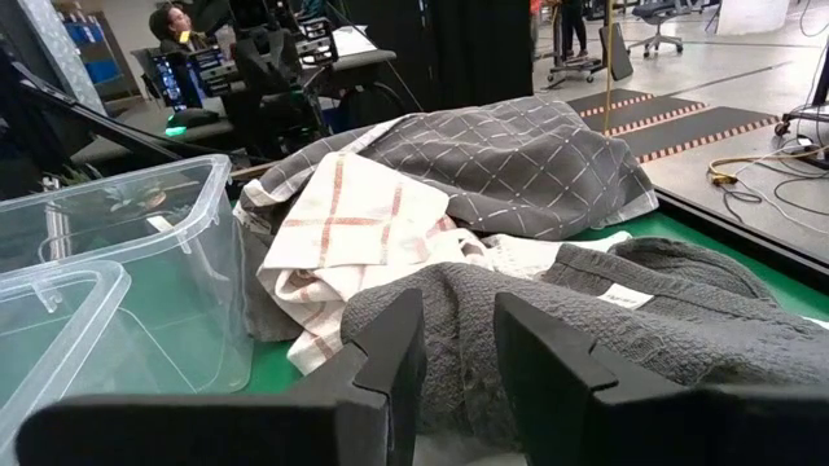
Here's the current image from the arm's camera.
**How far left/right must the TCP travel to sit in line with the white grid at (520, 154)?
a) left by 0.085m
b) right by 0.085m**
b) right by 0.085m

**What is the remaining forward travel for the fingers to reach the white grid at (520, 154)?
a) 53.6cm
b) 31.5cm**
b) 31.5cm

